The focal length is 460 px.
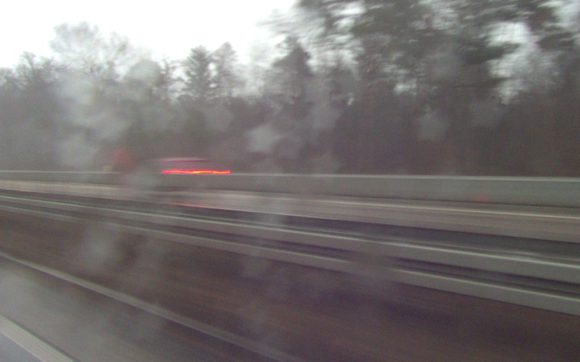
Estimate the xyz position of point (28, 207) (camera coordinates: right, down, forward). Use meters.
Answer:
(-4.87, 0.47, 8.64)

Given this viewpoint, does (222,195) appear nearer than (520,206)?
No

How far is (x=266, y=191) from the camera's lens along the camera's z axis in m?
4.74

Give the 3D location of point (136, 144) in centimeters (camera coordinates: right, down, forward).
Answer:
(-1702, -397, 5091)

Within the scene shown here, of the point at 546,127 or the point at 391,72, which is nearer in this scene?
the point at 546,127

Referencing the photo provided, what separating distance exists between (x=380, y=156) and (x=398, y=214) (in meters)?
0.49

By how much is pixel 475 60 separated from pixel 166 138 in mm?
31402

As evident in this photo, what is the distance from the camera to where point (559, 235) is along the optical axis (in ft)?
11.4

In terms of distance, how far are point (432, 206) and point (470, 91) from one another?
45491 mm

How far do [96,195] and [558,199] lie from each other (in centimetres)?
639

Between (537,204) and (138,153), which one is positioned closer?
(537,204)

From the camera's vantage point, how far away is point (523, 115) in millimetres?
28952

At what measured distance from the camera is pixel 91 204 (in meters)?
8.06

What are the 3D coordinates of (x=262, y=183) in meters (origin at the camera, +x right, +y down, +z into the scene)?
(-0.28, 0.02, 4.85)

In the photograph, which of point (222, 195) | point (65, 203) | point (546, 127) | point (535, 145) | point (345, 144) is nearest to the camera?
point (345, 144)

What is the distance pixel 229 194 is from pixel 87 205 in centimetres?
415

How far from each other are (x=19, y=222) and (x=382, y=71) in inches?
1028

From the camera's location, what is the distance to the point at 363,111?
35.2m

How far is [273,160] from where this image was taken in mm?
4779

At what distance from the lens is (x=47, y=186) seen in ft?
29.4

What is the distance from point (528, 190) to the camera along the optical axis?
3107mm

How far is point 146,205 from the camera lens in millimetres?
7350

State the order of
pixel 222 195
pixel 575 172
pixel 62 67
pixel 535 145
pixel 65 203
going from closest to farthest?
1. pixel 575 172
2. pixel 222 195
3. pixel 65 203
4. pixel 535 145
5. pixel 62 67
